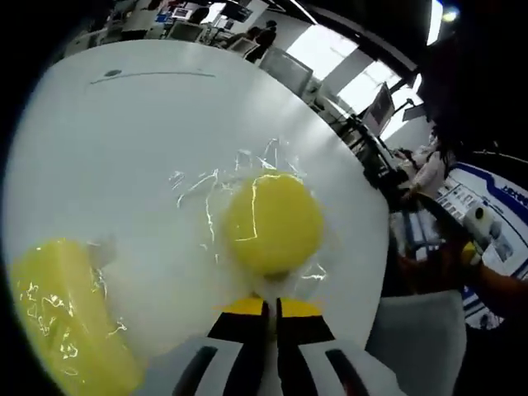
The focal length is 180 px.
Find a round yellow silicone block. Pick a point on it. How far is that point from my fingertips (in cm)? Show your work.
Where the fingertips would meet: at (269, 283), depth ≈ 12.4 cm
Round yellow silicone block: at (274, 223), depth ≈ 11.8 cm
Forward = object depth − fingertip depth = 11.8 − 12.4 = -0.6 cm
Right of the fingertips ≈ 0.4 cm
Down from the fingertips ≈ -4.5 cm
Total distance = √(forward² + right² + down²) = √((-0.6)² + 0.4² + (-4.5)²) = 4.6 cm
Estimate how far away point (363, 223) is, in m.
0.32
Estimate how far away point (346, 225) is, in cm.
26.6
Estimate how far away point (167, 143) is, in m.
0.14
